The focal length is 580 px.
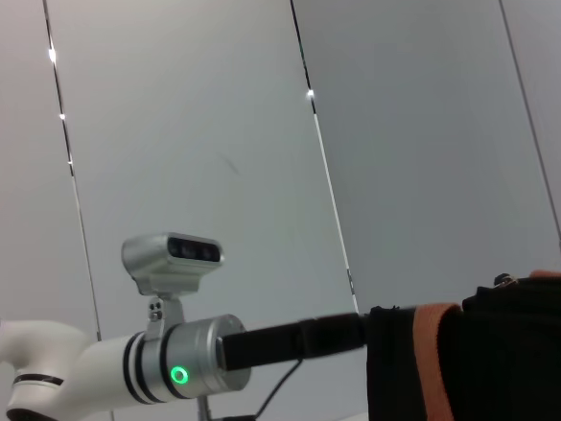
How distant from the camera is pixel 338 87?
3.007ft

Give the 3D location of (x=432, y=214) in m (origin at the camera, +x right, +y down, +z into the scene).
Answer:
(0.201, 0.005, 0.766)

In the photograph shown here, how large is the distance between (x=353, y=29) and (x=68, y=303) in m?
0.562

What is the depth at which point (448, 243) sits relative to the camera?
2.449 feet

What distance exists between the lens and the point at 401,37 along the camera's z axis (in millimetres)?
779

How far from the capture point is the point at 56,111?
0.827 metres

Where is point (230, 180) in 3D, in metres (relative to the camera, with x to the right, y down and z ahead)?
(-0.078, -0.046, 0.901)

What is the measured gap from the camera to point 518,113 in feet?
2.073

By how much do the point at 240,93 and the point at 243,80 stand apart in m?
0.024

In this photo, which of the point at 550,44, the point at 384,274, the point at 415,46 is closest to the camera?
the point at 550,44

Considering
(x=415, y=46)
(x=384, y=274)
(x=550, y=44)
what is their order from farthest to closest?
(x=384, y=274)
(x=415, y=46)
(x=550, y=44)

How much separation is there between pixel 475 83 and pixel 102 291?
550mm

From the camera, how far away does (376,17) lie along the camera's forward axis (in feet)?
2.684

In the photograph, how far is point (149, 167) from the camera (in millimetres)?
859

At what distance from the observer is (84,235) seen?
0.806m

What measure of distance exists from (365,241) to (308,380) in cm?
23.1

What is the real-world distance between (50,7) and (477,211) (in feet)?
2.177

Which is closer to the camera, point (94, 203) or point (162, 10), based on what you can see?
point (94, 203)

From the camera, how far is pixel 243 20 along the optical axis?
0.964 m

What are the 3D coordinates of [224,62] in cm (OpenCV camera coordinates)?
(-8.9, -23.7, 93.6)

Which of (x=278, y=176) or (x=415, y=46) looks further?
(x=278, y=176)

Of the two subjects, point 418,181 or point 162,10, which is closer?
point 418,181

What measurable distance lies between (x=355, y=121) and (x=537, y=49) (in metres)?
0.324
